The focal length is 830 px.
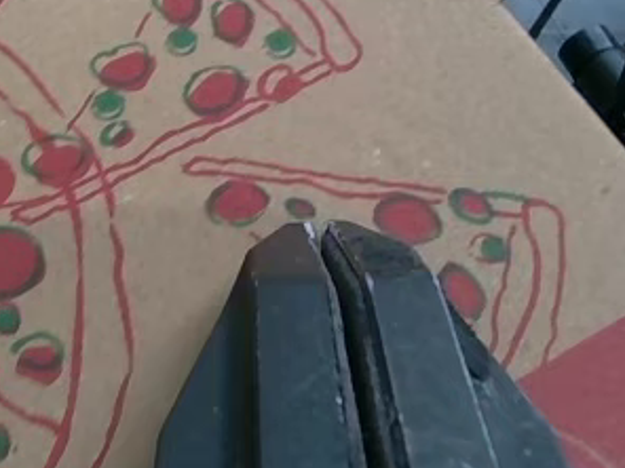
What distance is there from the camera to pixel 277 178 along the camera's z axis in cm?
10.9

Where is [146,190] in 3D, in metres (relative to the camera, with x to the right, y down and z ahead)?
(-0.022, -0.006, 0.108)

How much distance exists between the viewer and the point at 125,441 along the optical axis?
0.09 meters

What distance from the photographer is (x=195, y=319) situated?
101 mm

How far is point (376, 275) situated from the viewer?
0.08 metres

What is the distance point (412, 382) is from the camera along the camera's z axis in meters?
0.07

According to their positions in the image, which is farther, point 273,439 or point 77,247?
point 77,247

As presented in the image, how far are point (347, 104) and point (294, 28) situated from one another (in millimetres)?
14

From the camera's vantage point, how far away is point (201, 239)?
10.5 centimetres

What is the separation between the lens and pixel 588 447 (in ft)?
0.31

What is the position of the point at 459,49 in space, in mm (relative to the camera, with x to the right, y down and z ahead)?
(21, -26, 118)

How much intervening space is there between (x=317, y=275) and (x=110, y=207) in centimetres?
4.0

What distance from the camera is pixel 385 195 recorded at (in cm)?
10.8

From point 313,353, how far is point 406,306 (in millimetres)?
10

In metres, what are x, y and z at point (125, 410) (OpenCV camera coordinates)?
(-0.021, 0.020, 0.096)

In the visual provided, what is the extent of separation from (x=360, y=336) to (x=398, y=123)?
4.8 centimetres

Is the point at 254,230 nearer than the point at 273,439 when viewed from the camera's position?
No

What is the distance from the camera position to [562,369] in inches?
3.90

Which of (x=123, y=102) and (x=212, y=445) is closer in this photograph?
(x=212, y=445)

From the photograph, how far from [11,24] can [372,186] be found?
5.7 cm
